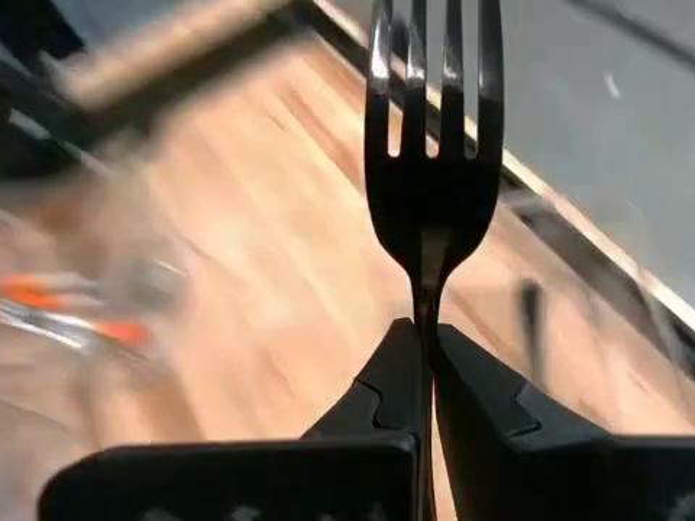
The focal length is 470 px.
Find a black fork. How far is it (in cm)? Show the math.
Pixel: (432, 194)
Edges: (367, 180), (498, 180)
Apparent span = 498 - 367 = 131 px
True span ≈ 2.7 cm
Depth = focal length · true span / apparent span = 470 · 2.7 / 131 = 9.7 cm
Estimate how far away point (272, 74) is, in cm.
56.5
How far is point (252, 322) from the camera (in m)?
0.408
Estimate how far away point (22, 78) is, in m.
0.484
